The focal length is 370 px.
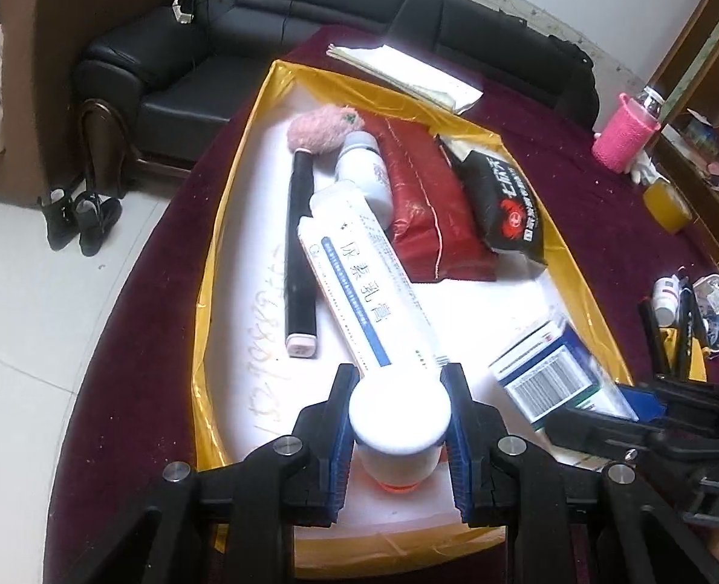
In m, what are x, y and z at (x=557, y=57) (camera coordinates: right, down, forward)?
(0.849, -1.043, 1.227)

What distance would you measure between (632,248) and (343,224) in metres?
0.412

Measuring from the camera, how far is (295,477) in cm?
7.5

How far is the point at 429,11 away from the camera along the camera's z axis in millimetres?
1107

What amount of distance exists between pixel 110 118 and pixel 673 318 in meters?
1.339

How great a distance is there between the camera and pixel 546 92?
4.318ft

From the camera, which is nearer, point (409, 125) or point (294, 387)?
point (294, 387)

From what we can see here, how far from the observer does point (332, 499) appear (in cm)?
7.1

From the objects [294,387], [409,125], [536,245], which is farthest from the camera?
[409,125]

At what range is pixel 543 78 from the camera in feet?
4.186

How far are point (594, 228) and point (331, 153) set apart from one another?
32.0 cm

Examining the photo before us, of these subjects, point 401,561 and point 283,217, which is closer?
point 401,561

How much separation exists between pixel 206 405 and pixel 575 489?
0.096 meters

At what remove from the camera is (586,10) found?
1.137 metres

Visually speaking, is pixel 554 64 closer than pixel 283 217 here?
No

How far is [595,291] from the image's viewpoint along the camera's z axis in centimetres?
28.8

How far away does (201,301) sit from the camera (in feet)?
0.373

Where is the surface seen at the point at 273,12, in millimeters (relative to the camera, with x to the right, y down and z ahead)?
(-348, -1015, 1058)

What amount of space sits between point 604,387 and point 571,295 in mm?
120

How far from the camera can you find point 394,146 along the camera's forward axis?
249 millimetres

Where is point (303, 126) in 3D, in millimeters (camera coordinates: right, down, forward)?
(-39, -110, 228)

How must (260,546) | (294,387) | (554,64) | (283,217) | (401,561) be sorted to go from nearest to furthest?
1. (260,546)
2. (401,561)
3. (294,387)
4. (283,217)
5. (554,64)

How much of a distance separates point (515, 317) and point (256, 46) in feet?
4.411
